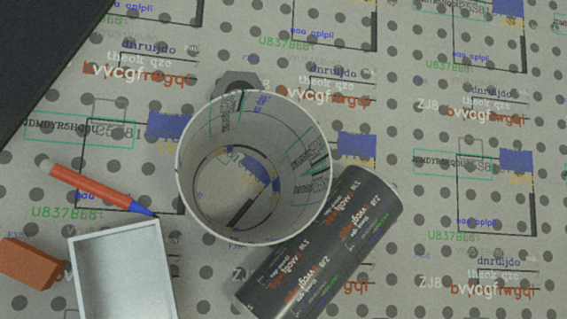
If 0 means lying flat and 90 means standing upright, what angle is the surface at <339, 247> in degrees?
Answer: 3 degrees
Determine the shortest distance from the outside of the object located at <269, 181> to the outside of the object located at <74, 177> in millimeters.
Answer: 27 mm
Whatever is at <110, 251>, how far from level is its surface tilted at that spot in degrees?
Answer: 0 degrees
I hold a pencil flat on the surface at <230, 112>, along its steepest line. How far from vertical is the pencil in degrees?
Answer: 3 degrees
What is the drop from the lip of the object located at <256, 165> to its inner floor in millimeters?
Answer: 111 mm
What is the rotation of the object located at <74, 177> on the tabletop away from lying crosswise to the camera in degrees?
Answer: 24 degrees
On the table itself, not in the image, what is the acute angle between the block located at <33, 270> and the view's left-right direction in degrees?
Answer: 27 degrees
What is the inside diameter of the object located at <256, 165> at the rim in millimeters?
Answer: 80 mm
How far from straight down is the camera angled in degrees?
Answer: 16 degrees
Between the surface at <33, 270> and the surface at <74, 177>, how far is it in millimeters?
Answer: 65 mm
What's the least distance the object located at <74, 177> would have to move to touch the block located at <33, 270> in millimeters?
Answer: 47 mm
